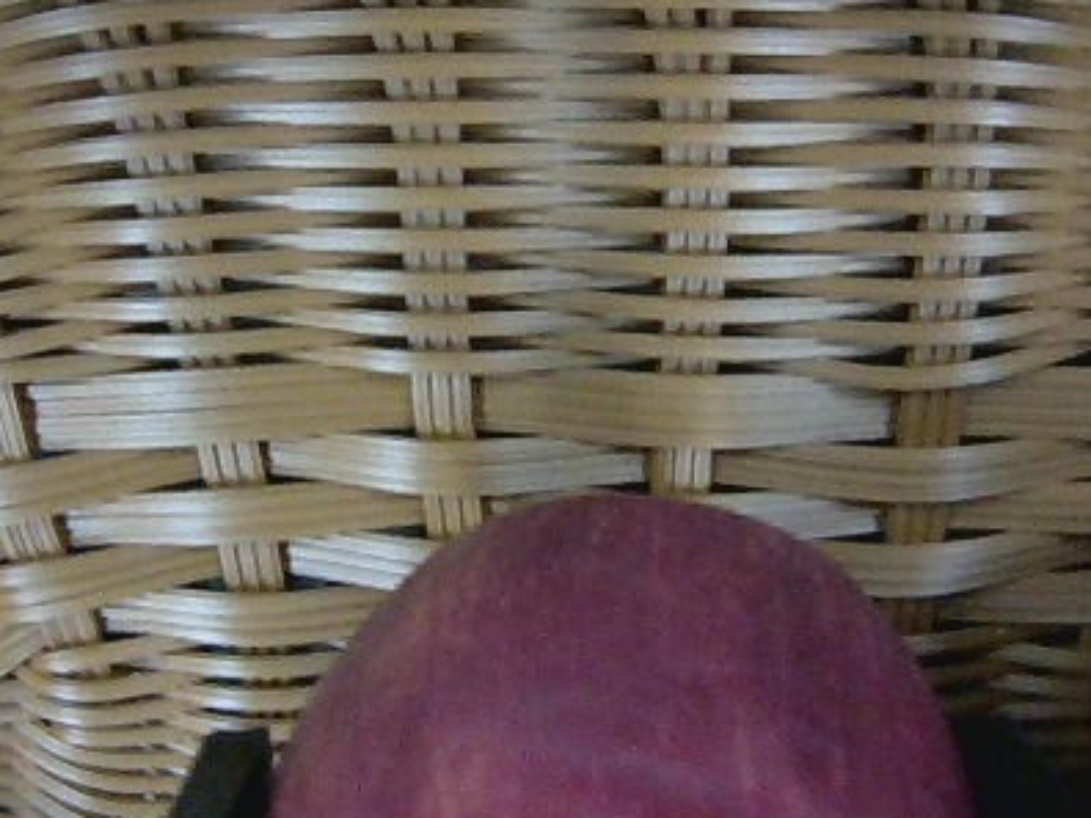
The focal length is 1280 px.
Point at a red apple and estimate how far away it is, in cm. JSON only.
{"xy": [629, 733], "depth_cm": 11.5}
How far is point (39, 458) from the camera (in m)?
0.183
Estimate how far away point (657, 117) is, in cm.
16.7
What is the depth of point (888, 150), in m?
0.166
